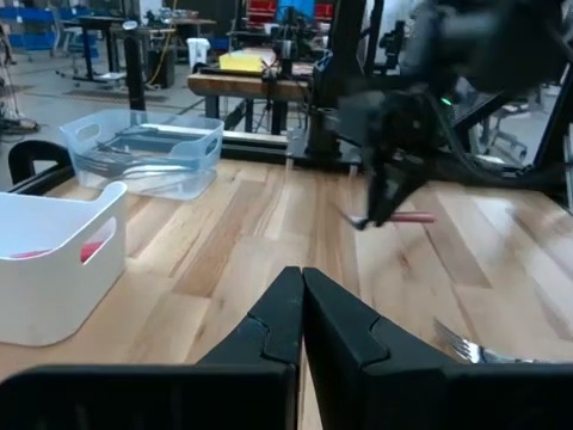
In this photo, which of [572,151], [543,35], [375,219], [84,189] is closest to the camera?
[543,35]

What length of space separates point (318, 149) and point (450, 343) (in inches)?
16.77

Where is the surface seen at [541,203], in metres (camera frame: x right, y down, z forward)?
(0.387, -0.017, 0.603)

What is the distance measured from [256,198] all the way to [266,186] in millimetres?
49

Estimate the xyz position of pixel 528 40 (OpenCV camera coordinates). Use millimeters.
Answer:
(167, -121, 274)

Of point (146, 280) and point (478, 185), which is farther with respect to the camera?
point (478, 185)

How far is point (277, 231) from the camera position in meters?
0.46

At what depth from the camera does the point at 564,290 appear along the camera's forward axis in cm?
39.7

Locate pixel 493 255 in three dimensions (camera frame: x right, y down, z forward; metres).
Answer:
(0.236, 0.046, 0.451)

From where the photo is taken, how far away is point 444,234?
48.7 centimetres

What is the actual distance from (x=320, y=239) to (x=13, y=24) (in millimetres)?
6621

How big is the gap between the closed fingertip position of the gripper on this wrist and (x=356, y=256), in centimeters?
32.2

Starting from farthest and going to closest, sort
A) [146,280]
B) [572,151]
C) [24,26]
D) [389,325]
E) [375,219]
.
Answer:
[24,26] → [572,151] → [375,219] → [146,280] → [389,325]

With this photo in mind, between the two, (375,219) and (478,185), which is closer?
(375,219)

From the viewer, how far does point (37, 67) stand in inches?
212.46

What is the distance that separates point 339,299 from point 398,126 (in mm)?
290

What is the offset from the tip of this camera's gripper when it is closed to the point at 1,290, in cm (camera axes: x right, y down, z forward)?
(-19.3, 3.0, 13.4)

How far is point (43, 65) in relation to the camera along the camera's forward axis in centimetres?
544.9

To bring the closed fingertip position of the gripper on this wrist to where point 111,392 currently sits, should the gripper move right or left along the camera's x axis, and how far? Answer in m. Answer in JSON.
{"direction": "left", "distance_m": 0.021}

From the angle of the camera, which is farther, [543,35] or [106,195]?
[106,195]

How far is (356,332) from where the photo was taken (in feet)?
0.22

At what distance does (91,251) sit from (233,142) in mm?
445

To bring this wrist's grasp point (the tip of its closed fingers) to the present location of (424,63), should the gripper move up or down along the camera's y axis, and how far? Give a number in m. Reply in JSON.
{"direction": "up", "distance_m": 0.152}

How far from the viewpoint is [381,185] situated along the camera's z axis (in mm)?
398

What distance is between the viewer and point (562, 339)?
1.085 ft

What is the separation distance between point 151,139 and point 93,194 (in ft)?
0.69

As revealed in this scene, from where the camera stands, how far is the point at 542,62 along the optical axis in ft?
0.92
